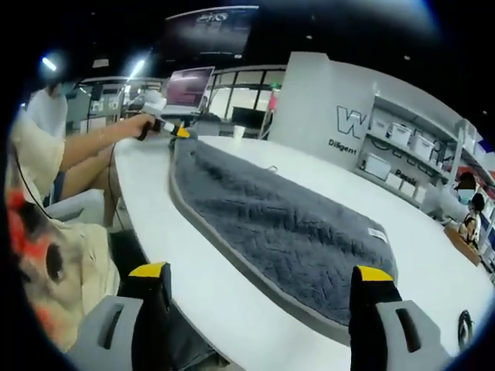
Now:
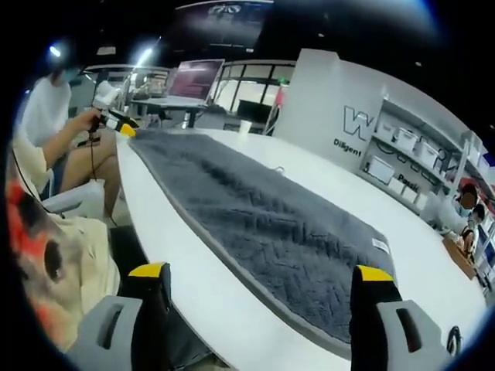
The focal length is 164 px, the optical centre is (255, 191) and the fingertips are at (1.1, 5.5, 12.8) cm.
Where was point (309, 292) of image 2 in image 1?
[300, 274]
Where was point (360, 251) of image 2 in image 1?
[354, 238]
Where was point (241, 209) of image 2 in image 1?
[234, 199]
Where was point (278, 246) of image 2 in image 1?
[270, 233]
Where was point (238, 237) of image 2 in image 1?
[231, 225]
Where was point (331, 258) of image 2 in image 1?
[324, 244]
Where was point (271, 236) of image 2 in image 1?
[263, 224]
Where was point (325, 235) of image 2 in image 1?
[317, 222]
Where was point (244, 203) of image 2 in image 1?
[238, 195]
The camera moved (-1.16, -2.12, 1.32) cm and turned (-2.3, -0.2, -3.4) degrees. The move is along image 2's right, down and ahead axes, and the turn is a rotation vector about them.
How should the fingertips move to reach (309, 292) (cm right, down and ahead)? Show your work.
Same point in image 1: (300, 274)
Lens distortion: too large to triangulate
Depth by eye ≈ 13.9 cm
Right of the camera ≈ 5.5 cm
Down from the camera ≈ 10.3 cm
Offset = (right, down, depth) − fingertips = (5.5, 10.3, 13.9) − (1.1, 5.5, 12.8) = (4.4, 4.8, 1.1) cm
If I closed now, would that point be between the fingertips? no
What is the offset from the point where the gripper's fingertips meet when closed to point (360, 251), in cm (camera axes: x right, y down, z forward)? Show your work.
Same point in image 1: (354, 238)
Lens distortion: too large to triangulate
Depth by eye ≈ 21.8 cm
Right of the camera ≈ 17.3 cm
Down from the camera ≈ 9.9 cm
Offset = (right, down, depth) − fingertips = (17.3, 9.9, 21.8) − (1.1, 5.5, 12.8) = (16.2, 4.4, 9.0) cm
If I closed now, would that point be between the fingertips? no
